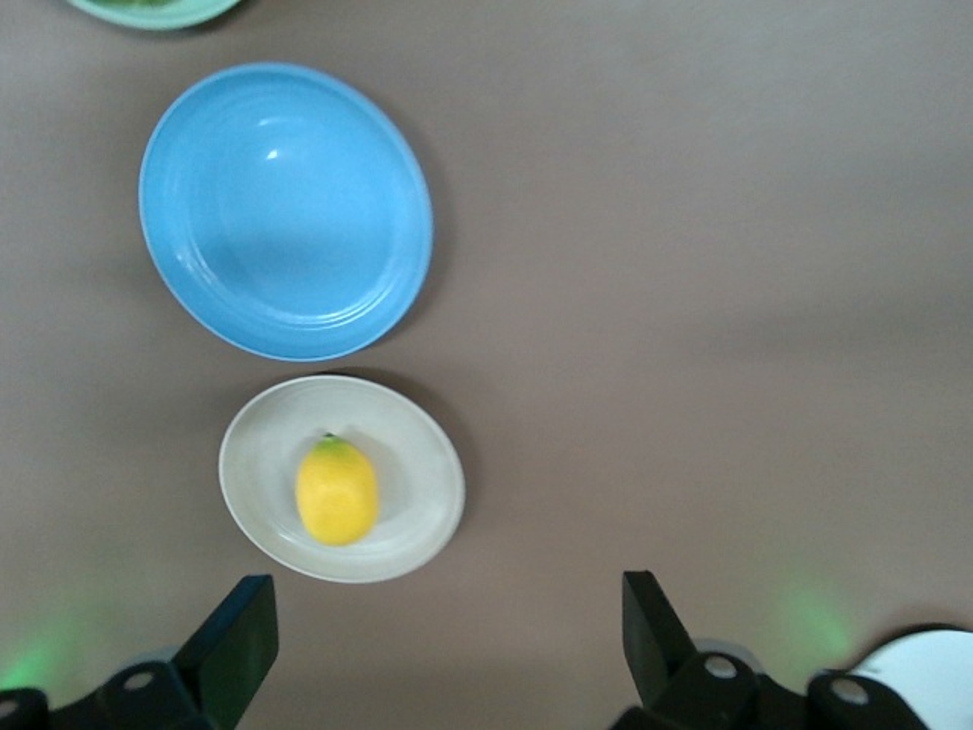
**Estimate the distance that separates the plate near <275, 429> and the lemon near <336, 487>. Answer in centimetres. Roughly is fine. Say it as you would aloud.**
seven centimetres

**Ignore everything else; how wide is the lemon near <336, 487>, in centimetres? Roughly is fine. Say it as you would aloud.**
six centimetres

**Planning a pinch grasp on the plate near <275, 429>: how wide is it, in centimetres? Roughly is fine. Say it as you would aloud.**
twenty centimetres

